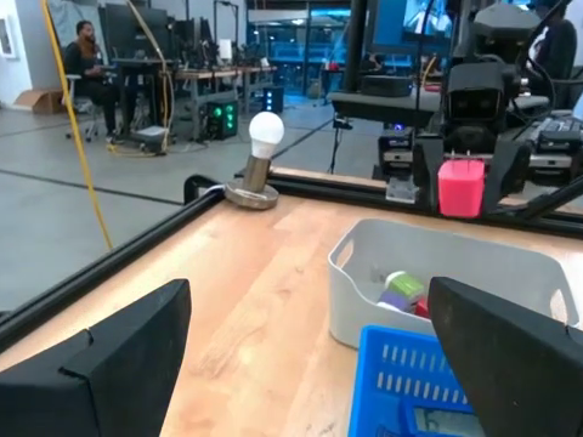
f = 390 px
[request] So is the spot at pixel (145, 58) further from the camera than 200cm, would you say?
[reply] yes
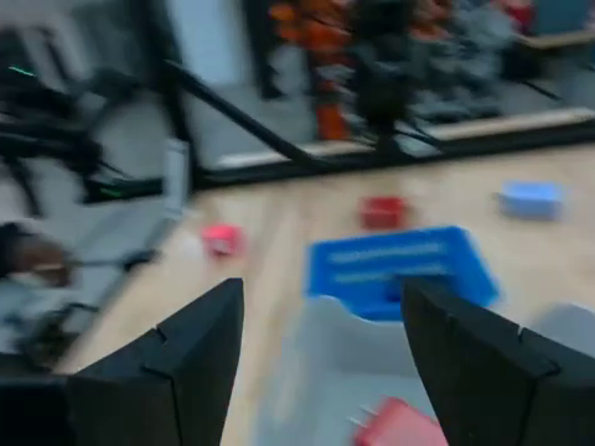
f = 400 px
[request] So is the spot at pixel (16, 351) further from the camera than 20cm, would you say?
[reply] yes
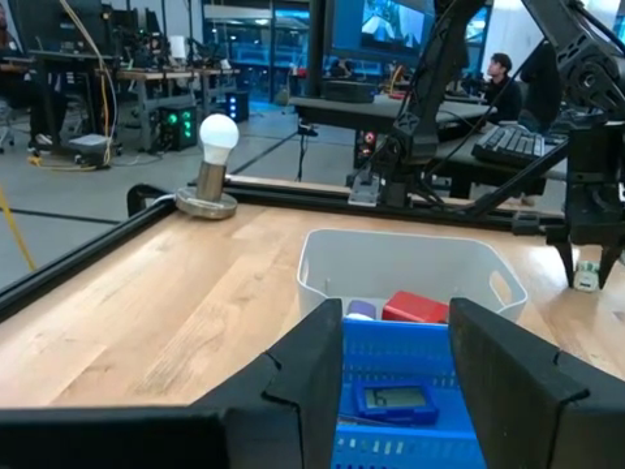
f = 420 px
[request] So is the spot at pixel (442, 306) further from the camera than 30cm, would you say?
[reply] yes
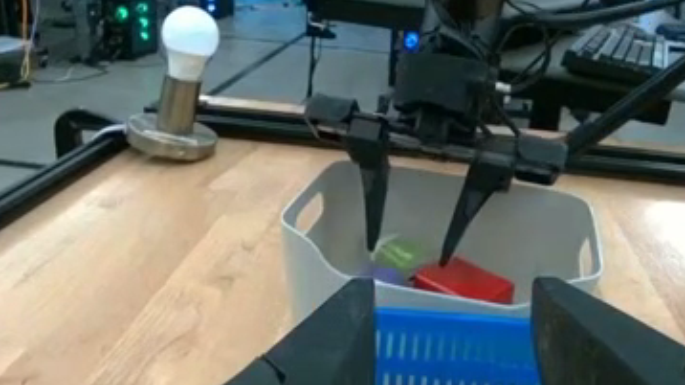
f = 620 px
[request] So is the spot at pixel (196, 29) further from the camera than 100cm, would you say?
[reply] no
